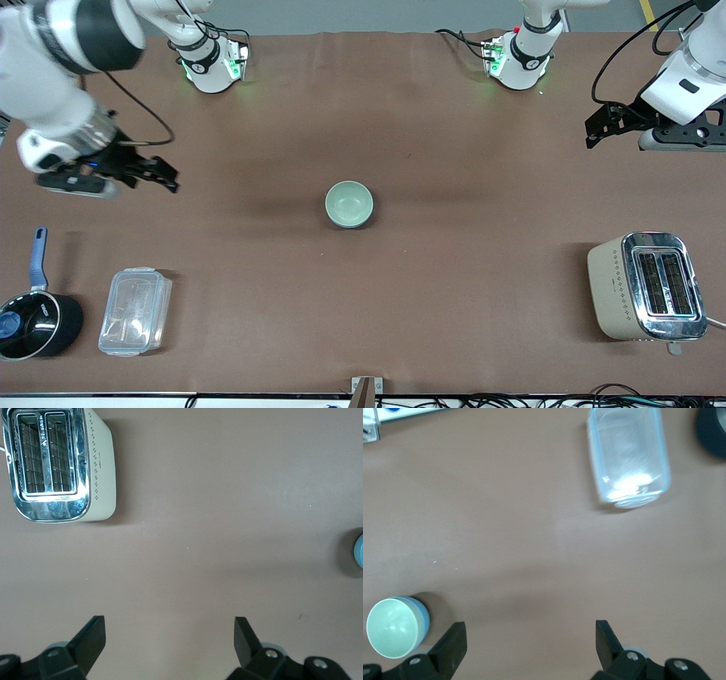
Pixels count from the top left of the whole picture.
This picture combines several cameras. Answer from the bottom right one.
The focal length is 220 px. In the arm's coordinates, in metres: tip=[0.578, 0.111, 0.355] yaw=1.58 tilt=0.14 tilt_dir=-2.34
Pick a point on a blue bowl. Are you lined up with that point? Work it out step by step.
Blue bowl: pixel (420, 613)
Where the gripper would land: (555, 567)
Gap right in the picture ≈ -0.308 m
Gap up in the picture ≈ -0.096 m
Picture right, in the arm's axes = (cos(yaw), sin(yaw)) = (cos(1.58), sin(1.58)) = (-0.009, 1.000)
Picture up, in the arm's axes = (-sin(yaw), cos(yaw)) = (-1.000, -0.009)
Move = gap right × picture right + gap up × picture up = -0.308 × (-0.009, 1.000) + (-0.096) × (-1.000, -0.009) = (0.099, -0.307) m
Goal = tip + move = (0.578, 0.111) + (0.099, -0.307) = (0.677, -0.196) m
Length of the move = √(0.099² + (-0.307)²) = 0.323 m
Lined up (within 0.02 m)? 0.323 ≥ 0.02, so no
